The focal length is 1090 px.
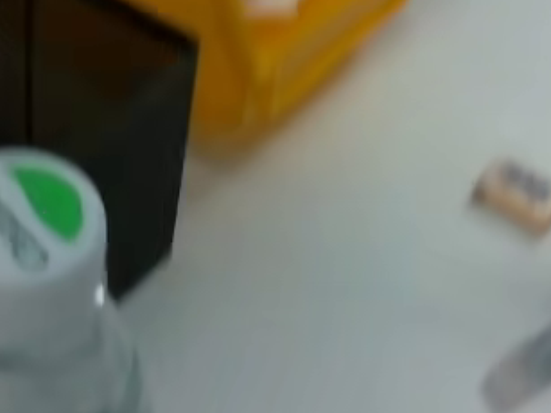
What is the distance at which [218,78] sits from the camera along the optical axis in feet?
1.352

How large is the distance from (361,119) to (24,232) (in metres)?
0.308

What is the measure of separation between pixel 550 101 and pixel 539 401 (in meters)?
0.164

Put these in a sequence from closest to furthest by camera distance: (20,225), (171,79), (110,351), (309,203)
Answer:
(20,225), (110,351), (171,79), (309,203)

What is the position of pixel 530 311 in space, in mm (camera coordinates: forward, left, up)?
(421, -94, -39)

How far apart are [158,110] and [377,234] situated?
0.454ft

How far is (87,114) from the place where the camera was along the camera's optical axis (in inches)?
14.68

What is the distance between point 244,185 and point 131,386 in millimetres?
222

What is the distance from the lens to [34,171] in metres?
0.195

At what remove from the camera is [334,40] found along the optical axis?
457 millimetres

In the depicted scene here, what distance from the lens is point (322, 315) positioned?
40.4 centimetres

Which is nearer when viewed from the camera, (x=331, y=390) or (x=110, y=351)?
(x=110, y=351)

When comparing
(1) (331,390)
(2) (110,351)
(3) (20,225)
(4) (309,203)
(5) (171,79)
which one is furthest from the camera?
(4) (309,203)

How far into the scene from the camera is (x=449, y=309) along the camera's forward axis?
41.5 cm

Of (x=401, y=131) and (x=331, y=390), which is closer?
(x=331, y=390)

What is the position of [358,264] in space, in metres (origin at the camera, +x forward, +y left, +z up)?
(0.423, -0.031, -0.022)

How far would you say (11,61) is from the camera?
36.6 centimetres

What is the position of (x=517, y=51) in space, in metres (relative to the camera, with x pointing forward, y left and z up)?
(0.529, -0.114, 0.074)

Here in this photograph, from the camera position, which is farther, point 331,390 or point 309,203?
point 309,203

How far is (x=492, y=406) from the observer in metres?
0.389

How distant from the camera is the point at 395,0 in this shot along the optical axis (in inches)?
19.15

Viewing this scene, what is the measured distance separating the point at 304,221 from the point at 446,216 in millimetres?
58

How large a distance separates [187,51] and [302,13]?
0.599 ft
